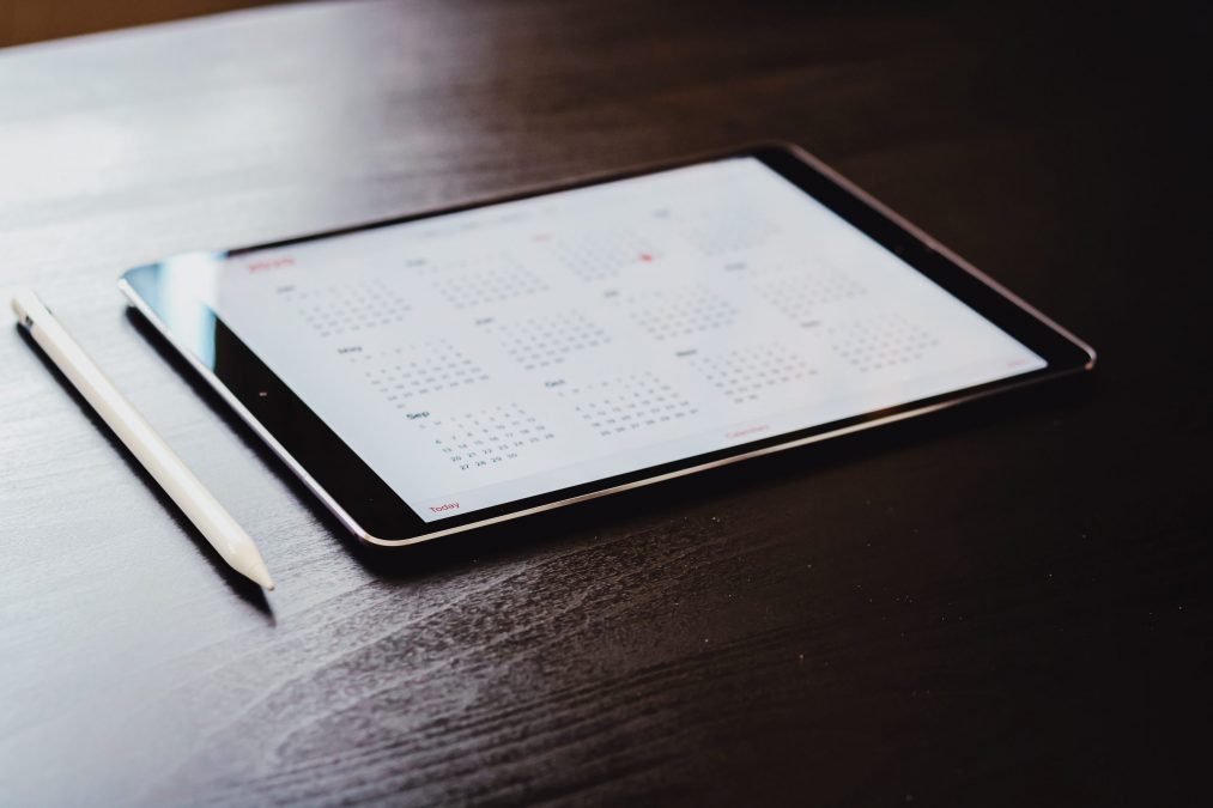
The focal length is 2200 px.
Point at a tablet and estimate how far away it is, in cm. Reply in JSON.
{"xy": [586, 335], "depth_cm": 65.1}
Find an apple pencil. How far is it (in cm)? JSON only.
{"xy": [141, 439], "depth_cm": 58.5}
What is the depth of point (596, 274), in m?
0.685
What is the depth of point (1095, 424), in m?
0.638
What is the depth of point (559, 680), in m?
0.529
